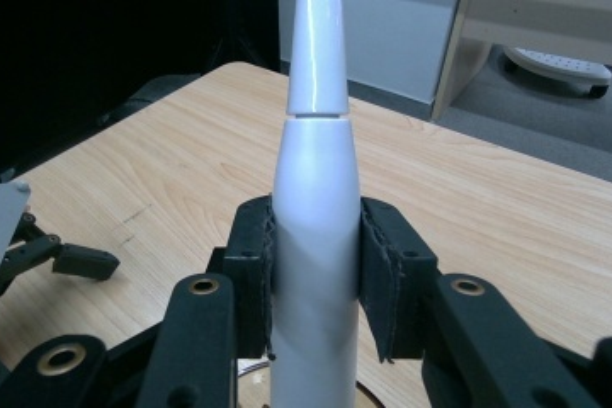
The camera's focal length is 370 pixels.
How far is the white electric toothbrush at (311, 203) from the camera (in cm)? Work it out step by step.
Physical size ≈ 2.1 cm
Edge pixels: (273, 203), (359, 204)
Apparent size = √((359 - 273)² + (204 - 203)²) = 86 px
Distance from the camera = focal length × physical size / apparent size = 370 × 2.1 / 86 = 9.0 cm
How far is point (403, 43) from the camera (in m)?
1.294
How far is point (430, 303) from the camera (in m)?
0.071
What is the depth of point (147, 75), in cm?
149.7
